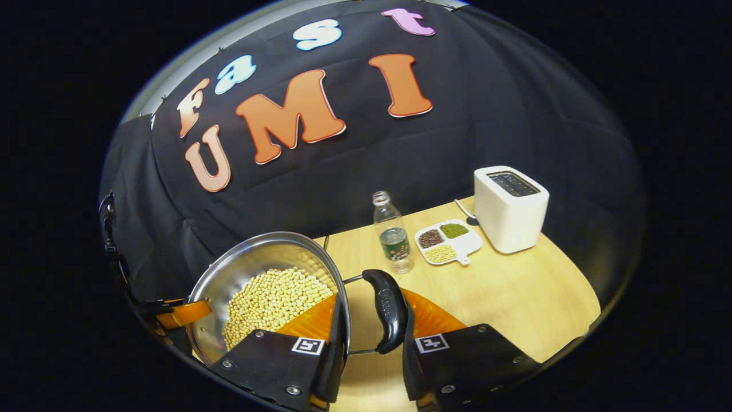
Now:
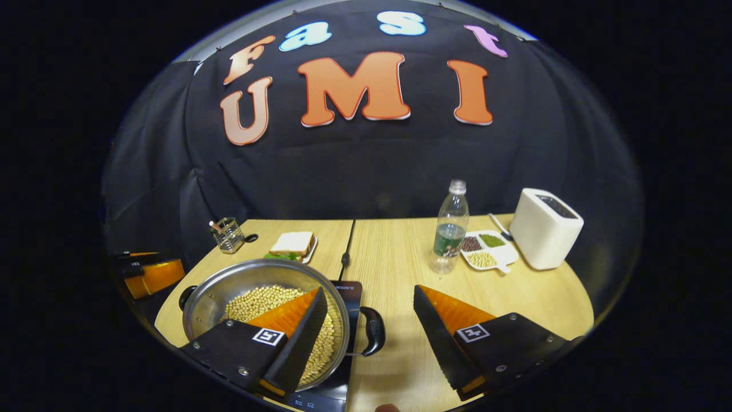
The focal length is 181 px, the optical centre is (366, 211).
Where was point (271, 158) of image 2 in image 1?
[243, 196]
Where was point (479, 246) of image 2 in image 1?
[440, 239]
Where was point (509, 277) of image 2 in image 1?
[473, 266]
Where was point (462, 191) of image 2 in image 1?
[385, 201]
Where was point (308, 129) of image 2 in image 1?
[263, 165]
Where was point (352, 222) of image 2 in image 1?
[325, 238]
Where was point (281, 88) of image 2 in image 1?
[228, 133]
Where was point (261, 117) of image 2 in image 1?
[222, 163]
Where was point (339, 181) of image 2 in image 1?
[304, 204]
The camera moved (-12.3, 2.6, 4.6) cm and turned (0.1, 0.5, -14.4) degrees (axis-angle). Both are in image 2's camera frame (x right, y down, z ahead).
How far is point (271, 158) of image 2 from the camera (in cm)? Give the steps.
In image 1: (243, 196)
Lens distortion: too large to triangulate
Depth: about 52.2 cm
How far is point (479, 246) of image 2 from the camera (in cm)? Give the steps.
In image 1: (440, 239)
Lens distortion: too large to triangulate
Depth: about 37.1 cm
